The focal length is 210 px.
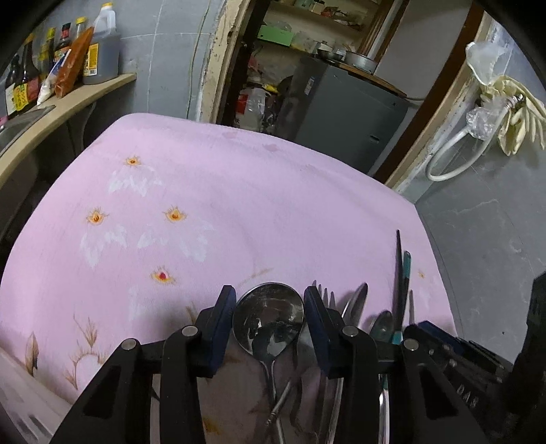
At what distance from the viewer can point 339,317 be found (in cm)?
8.7

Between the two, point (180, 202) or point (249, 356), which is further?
point (180, 202)

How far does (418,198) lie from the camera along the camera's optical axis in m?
0.67

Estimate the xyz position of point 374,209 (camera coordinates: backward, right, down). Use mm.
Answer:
(-229, 126, -34)

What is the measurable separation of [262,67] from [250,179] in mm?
1691

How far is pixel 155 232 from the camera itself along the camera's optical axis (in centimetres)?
13.0

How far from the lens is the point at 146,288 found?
109 millimetres

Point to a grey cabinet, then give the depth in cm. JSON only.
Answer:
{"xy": [341, 113], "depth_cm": 77.2}

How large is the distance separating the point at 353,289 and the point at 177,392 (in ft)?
0.48

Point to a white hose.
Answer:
[461, 169]

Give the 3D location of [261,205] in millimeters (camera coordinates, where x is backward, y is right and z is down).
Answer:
(-172, -7, -27)

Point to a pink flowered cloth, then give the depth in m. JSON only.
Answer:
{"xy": [239, 205], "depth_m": 0.165}

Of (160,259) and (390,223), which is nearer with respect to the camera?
(160,259)

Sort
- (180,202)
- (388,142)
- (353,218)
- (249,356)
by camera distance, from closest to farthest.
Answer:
(249,356) → (180,202) → (353,218) → (388,142)

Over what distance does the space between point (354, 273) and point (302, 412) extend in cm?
11.7

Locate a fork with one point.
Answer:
(324, 297)

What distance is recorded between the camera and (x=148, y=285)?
0.11 m

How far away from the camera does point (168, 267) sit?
12.1cm

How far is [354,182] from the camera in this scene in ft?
0.80

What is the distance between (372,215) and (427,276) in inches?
4.22

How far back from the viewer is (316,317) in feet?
0.29
